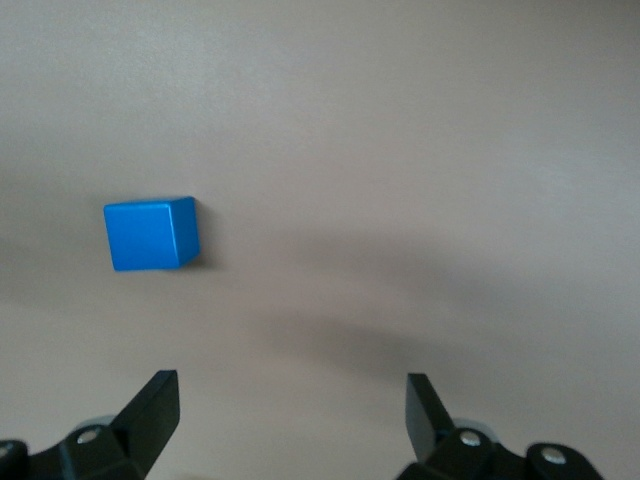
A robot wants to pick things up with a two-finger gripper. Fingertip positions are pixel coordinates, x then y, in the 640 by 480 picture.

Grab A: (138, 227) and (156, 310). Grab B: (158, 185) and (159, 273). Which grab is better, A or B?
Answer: B

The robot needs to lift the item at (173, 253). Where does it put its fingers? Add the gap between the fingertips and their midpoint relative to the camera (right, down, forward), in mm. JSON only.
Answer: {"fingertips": [[115, 189], [202, 269]], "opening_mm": 89, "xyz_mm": [-126, -8, 298]}

